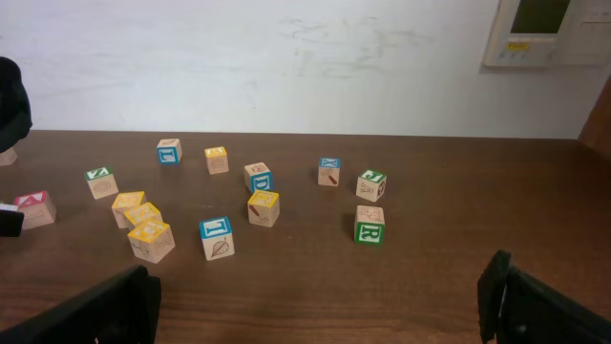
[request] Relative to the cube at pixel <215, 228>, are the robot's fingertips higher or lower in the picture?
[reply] In the picture, the robot's fingertips appear lower than the cube at pixel <215, 228>.
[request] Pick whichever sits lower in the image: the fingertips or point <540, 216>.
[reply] In the image, the fingertips appear lower than point <540, 216>.
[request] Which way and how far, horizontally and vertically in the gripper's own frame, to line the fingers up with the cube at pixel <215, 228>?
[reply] Move 0.093 meters left and 0.118 meters down.
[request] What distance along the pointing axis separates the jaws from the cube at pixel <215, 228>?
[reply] 0.197 meters from the fingertips.
